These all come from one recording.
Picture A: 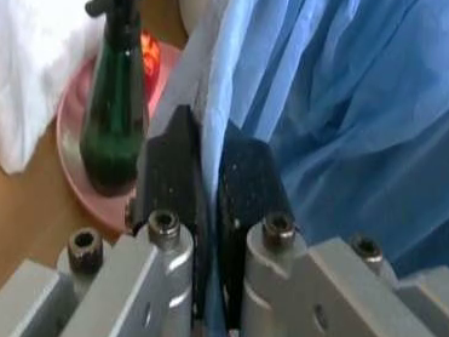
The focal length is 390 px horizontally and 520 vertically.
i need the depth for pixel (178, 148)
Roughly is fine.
0.11 metres
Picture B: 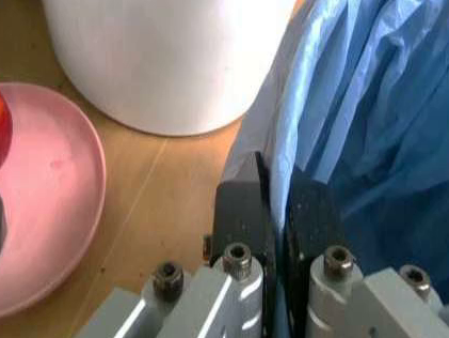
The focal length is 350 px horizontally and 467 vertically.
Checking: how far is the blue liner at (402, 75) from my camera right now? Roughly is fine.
0.18 metres
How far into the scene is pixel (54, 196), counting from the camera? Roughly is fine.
0.40 metres
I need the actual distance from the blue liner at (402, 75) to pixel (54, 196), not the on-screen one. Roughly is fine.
0.37 metres
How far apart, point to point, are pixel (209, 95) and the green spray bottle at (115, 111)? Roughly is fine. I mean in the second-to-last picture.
0.28 metres
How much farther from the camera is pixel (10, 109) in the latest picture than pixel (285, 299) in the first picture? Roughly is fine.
0.33 metres
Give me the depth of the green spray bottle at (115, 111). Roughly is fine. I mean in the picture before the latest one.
0.37 metres
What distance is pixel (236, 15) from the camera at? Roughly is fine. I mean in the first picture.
0.12 metres
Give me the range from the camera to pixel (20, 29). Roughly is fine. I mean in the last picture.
0.49 metres
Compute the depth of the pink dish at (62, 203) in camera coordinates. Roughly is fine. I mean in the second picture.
0.40 metres
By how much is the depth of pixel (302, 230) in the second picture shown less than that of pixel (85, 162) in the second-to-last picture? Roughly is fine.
0.32 metres
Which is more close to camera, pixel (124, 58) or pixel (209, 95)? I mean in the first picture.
pixel (209, 95)
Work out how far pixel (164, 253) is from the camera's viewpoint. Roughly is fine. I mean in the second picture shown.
0.41 metres
